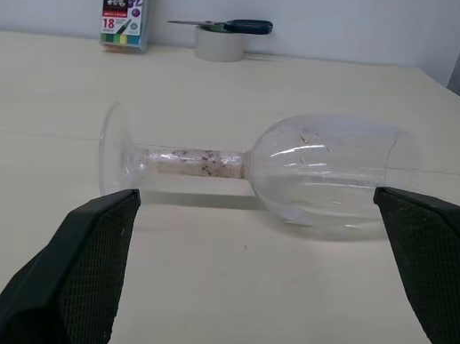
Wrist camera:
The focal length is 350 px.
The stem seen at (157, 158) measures 1.7 cm across.
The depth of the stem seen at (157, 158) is 22.7 cm.
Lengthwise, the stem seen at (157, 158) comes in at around 6.8 cm.
